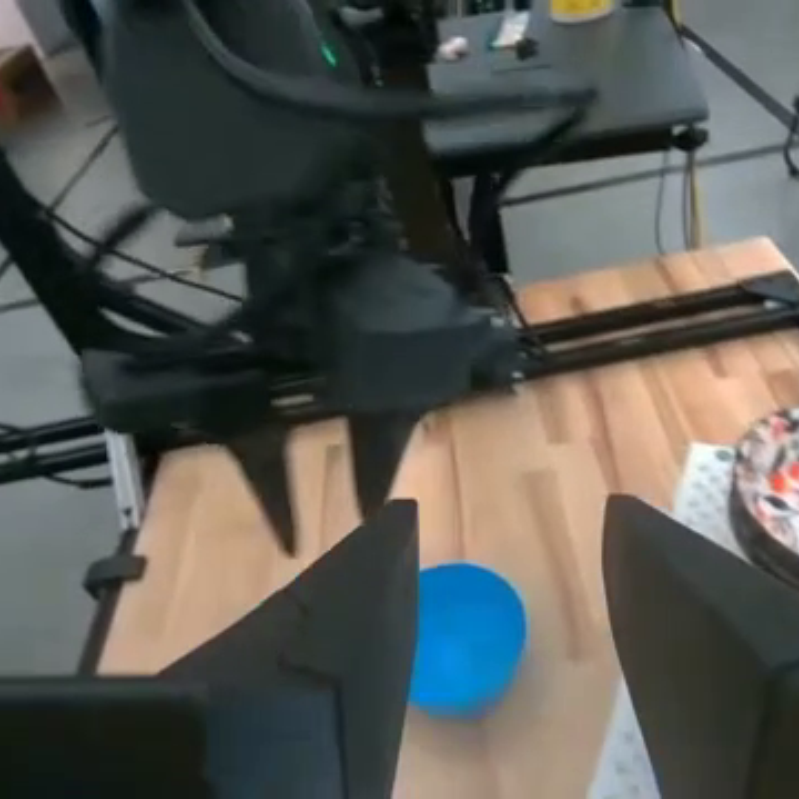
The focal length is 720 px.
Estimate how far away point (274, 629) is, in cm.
6.5
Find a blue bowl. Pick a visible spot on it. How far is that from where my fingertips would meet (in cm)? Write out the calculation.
Where the fingertips would meet: pixel (517, 526), depth ≈ 10.9 cm
Blue bowl: pixel (471, 631), depth ≈ 57.7 cm
Ahead = object depth − fingertip depth = 57.7 − 10.9 = 46.8 cm
Right of the fingertips ≈ 0.9 cm
Down from the fingertips ≈ 16.5 cm
Straight-line distance = √(ahead² + right² + down²) = √(46.8² + 0.9² + 16.5²) = 49.6 cm
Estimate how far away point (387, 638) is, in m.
0.075
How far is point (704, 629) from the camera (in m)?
0.072
